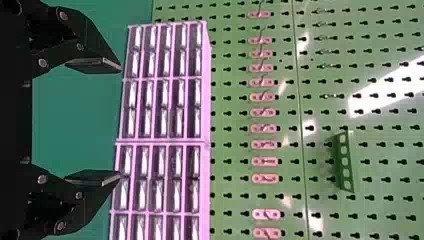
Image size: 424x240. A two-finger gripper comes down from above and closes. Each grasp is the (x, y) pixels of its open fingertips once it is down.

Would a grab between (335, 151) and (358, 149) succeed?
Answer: Yes

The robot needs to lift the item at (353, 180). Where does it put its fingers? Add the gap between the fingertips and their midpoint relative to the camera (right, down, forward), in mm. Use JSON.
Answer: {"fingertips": [[335, 160], [360, 161]], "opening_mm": 65, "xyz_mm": [366, 106, 579]}

